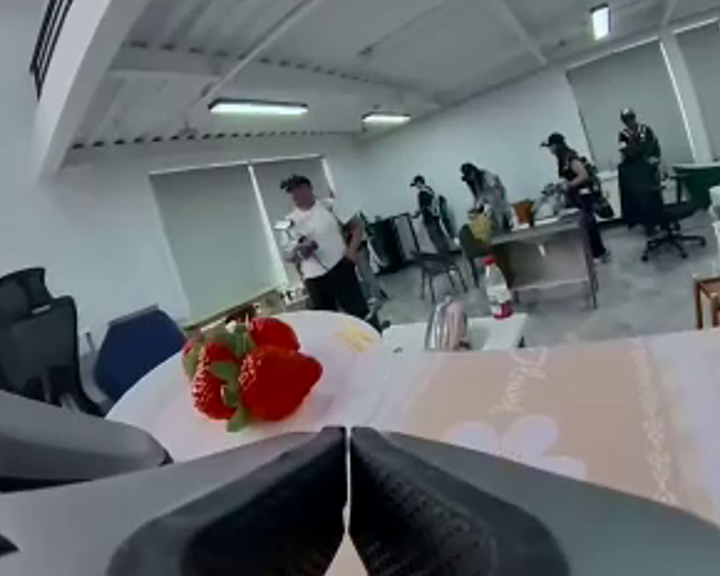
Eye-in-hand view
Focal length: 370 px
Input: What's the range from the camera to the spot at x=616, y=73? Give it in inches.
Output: Approx. 160.8 inches.
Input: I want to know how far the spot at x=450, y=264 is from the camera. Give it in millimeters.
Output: Approx. 4565 millimeters.
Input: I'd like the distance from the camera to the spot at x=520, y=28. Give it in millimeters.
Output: Approx. 3219 millimeters.
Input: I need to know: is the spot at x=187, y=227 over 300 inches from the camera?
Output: No.
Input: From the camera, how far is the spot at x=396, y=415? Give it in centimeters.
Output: Approx. 52.7 centimeters.
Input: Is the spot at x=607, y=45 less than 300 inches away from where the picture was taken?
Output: Yes.
